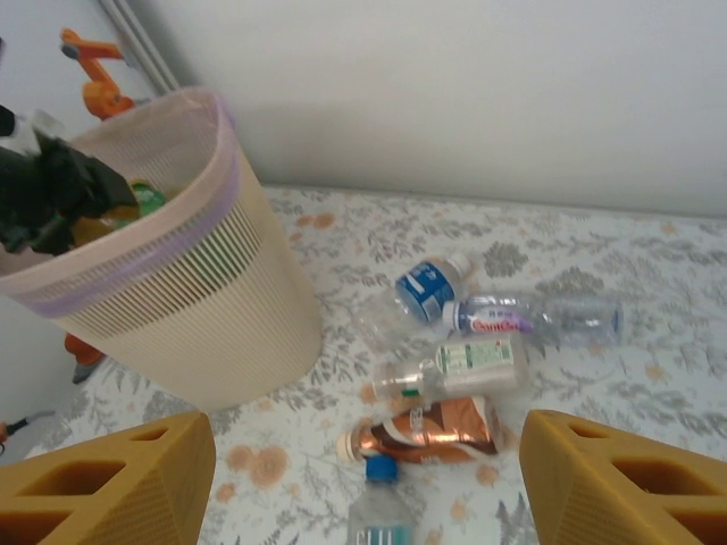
Query: Okay, the point at <551, 476> versus the point at <22, 215>: which one's closer to the camera?
Result: The closer one is the point at <551, 476>.
Query: Is the point at <270, 500> out past 0.3 m from the camera?
Result: Yes.
Query: how much behind the point at <180, 469> is the point at <577, 61>
Use meters.
Result: Looks like 0.435 m.
Query: Tell me the distance from the viewpoint to the point at <356, 91>. Use meters.
Result: Estimated at 0.685 m.
Query: Depth estimate for the point at <82, 226>, please. Use meters.
Result: Somewhere near 0.405 m.
Query: The point at <577, 61> to the point at <180, 469>, how far in meters?
Result: It's about 0.587 m.
